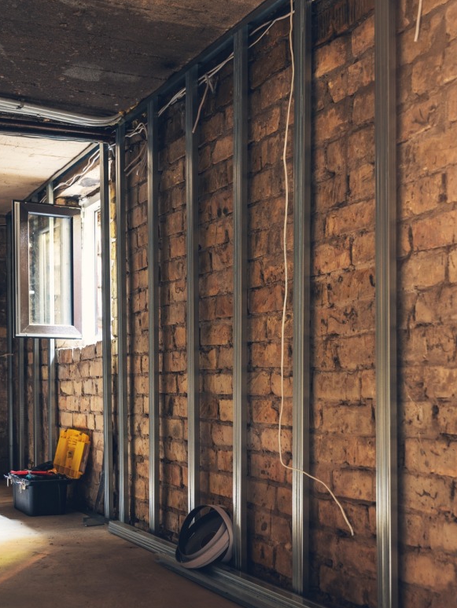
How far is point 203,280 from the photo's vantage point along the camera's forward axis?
4500 millimetres

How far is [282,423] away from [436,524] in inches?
41.8

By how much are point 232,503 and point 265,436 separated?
0.52 meters

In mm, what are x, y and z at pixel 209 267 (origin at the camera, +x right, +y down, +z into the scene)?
(-103, -201, 4431)

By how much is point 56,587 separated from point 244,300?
5.53 ft

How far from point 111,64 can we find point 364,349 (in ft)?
8.18

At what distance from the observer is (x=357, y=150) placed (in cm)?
321

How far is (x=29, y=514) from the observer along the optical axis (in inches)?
243

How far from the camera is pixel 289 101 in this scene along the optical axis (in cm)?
368

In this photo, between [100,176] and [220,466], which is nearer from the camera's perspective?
[220,466]

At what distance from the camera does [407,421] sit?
2867 mm

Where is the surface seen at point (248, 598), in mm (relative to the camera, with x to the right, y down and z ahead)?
(89, 1290, 3480)

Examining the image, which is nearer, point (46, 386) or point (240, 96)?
point (240, 96)

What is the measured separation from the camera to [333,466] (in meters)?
3.28

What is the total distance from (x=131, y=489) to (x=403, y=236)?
3.20 metres

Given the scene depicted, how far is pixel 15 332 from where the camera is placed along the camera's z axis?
6.65 m

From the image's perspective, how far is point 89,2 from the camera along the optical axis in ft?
12.8

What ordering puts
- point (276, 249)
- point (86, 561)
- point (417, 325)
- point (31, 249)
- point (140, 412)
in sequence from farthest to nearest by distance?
point (31, 249)
point (140, 412)
point (86, 561)
point (276, 249)
point (417, 325)

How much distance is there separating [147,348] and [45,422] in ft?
9.51

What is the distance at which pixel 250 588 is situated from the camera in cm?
352

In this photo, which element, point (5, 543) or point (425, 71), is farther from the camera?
point (5, 543)

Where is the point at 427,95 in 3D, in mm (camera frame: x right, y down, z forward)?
(706, -741, 2845)

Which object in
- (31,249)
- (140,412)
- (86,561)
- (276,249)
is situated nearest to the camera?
(276,249)
